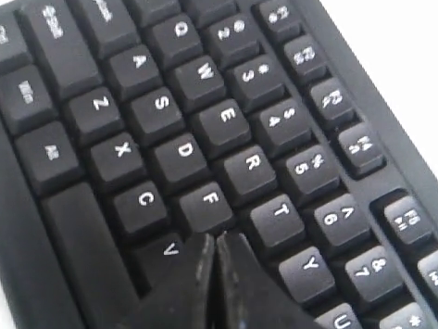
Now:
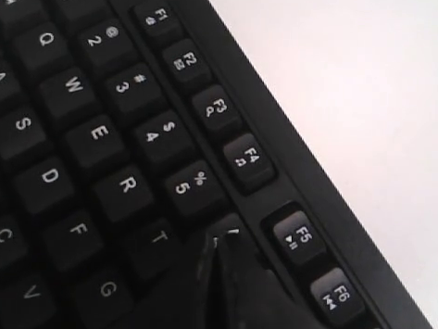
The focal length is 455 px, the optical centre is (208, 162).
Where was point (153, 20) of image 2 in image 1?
[275, 17]
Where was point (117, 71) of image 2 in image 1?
[243, 61]
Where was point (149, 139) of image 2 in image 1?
[272, 123]
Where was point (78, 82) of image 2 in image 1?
[209, 68]
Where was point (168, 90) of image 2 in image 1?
[287, 81]
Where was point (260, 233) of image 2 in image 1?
[369, 214]
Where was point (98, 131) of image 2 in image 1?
[227, 113]
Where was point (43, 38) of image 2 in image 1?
[178, 28]
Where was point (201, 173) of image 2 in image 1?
[318, 156]
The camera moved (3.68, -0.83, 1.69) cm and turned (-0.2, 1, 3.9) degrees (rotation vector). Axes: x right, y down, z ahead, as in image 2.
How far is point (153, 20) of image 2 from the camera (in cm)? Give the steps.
In image 1: (275, 17)
Lens distortion: small
With the camera's turn undone = (275, 17) rotated by (0.2, -1, -3.9) degrees = (257, 12)
Disparity in x = 257 - 153 = 104 px
Pixels from centre = 257 - 208 = 49 px
Depth = (focal length * move right - pixels from centre * move ahead) / disparity = (455 * 3.68 - 49 * 1.69) / 104 = (1674.4 - 82.81) / 104 = 1591.59 / 104 = 15.3 cm
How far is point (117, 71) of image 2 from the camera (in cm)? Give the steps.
In image 1: (243, 61)
Lens distortion: small
With the camera's turn undone = (243, 61) rotated by (0.2, -1, -3.9) degrees = (228, 58)
Disparity in x = 228 - 117 = 111 px
Pixels from centre = 228 - 208 = 20 px
Depth = (focal length * move right - pixels from centre * move ahead) / disparity = (455 * 3.68 - 20 * 1.69) / 111 = (1674.4 - 33.8) / 111 = 1640.6 / 111 = 14.8 cm
